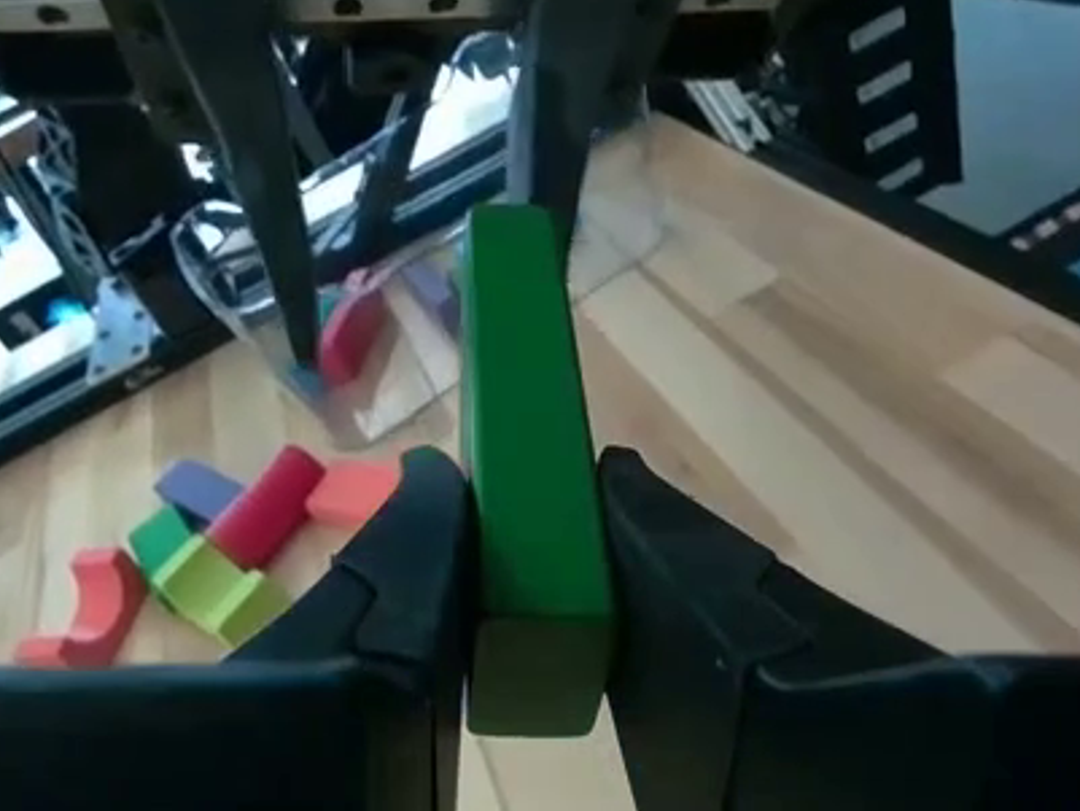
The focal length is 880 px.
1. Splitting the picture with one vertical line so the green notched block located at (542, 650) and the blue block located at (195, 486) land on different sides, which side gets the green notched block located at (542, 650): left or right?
Right.
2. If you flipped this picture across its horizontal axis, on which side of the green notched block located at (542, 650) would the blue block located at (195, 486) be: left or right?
Left.
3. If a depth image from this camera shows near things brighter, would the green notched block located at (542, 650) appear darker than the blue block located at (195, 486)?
No.
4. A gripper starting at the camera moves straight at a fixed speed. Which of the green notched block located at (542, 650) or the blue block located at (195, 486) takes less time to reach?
The green notched block.
